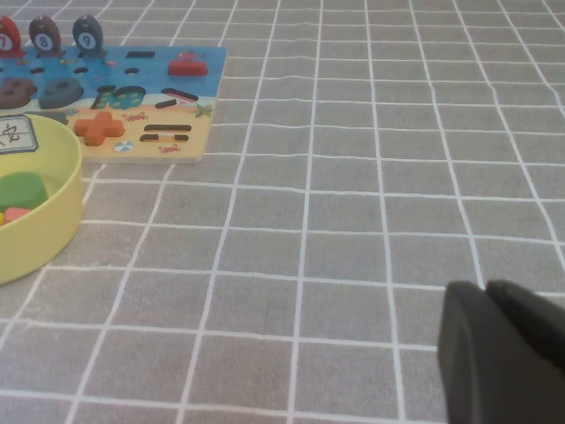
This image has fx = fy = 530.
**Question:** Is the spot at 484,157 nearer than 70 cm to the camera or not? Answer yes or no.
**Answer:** yes

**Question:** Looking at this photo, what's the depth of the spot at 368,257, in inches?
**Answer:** approx. 11.9 in

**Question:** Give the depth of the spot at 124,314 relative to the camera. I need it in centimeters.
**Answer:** approx. 27.7 cm

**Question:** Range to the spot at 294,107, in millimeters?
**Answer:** approx. 425 mm

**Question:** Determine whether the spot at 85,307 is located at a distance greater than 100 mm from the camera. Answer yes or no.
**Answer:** yes

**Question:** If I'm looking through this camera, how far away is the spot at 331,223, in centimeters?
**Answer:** approx. 32.4 cm

